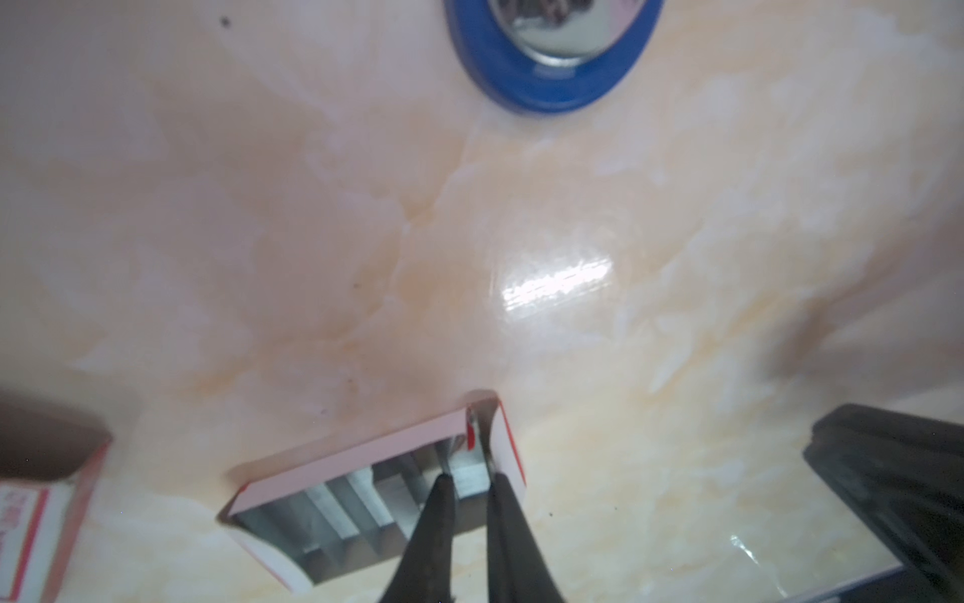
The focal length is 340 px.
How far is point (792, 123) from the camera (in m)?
0.08
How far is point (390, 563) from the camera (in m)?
0.12
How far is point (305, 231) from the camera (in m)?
0.07
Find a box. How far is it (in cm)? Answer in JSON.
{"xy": [326, 518], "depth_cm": 9.7}
